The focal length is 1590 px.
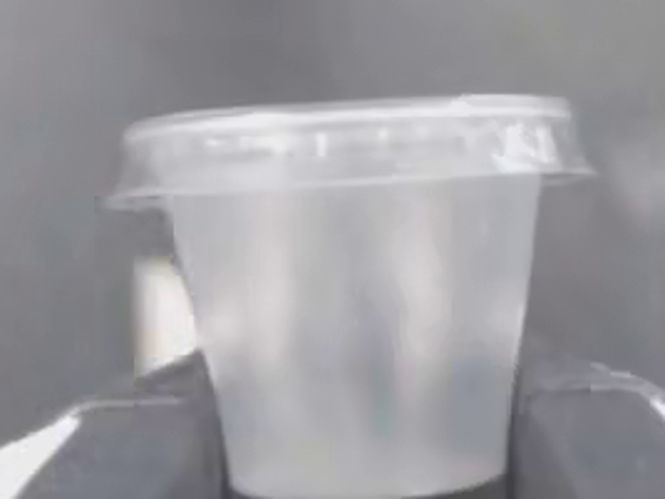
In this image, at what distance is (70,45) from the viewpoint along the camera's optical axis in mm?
366

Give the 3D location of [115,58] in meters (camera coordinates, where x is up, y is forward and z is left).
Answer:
(0.043, 0.363, 0.049)

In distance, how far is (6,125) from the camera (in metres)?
0.353

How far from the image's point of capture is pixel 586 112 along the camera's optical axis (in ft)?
1.120

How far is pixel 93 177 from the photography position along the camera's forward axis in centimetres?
34.2

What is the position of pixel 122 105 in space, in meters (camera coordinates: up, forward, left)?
(0.032, 0.354, 0.046)

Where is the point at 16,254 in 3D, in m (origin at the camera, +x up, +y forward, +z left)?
(-0.001, 0.330, 0.065)

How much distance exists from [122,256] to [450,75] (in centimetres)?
8.3

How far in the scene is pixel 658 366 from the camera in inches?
11.80

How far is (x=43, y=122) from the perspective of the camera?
35.3 centimetres

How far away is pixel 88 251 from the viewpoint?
33.0 cm

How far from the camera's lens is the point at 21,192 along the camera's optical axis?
0.341 metres

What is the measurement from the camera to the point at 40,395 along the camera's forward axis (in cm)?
30.8
